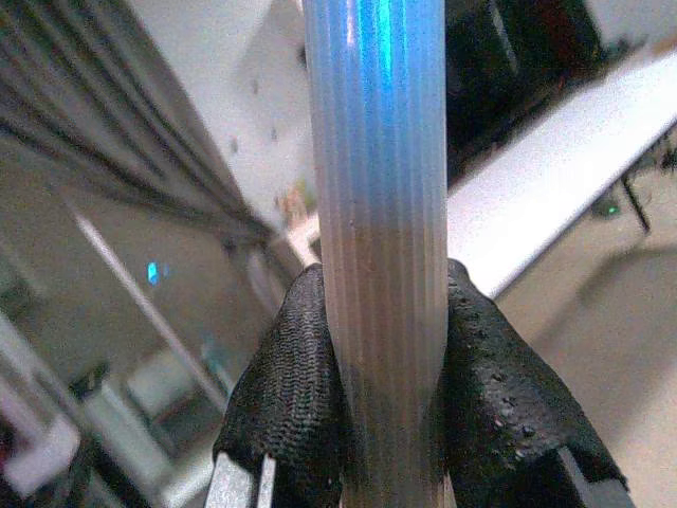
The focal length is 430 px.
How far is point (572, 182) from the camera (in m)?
0.906
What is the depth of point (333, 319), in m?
0.067
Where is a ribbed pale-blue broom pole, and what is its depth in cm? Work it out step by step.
Position in the image: (378, 212)
Edge pixels: (323, 255), (446, 252)
Apparent span = √((446 − 323)² + (255 − 252)²) = 123 px
Actual span ≈ 1.9 cm
Distance from the camera = focal length × actual span / apparent span = 430 × 1.9 / 123 = 6.6 cm
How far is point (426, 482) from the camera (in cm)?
7.3
